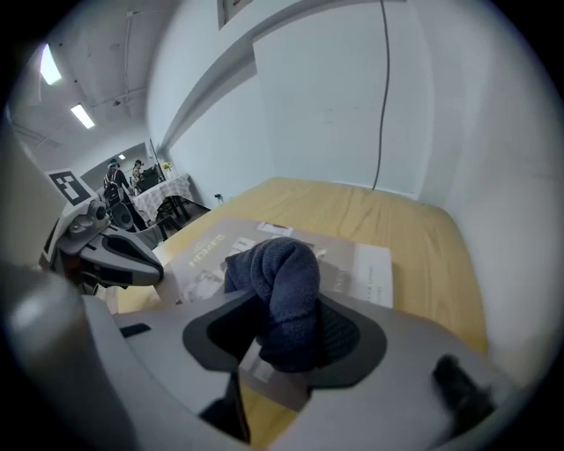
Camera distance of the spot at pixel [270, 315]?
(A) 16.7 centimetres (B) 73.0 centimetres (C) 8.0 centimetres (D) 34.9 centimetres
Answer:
C
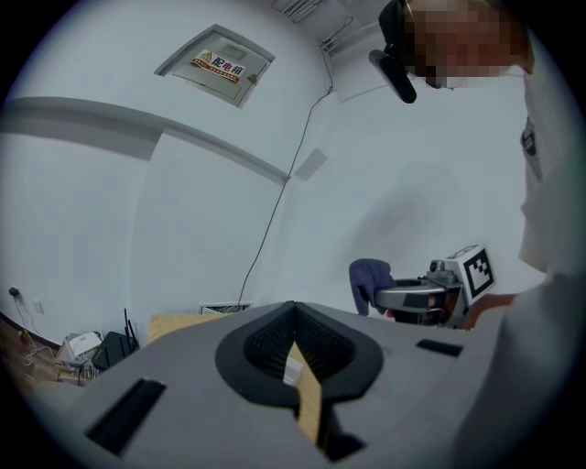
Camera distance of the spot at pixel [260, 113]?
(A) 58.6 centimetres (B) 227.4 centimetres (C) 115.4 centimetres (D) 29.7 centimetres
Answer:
A
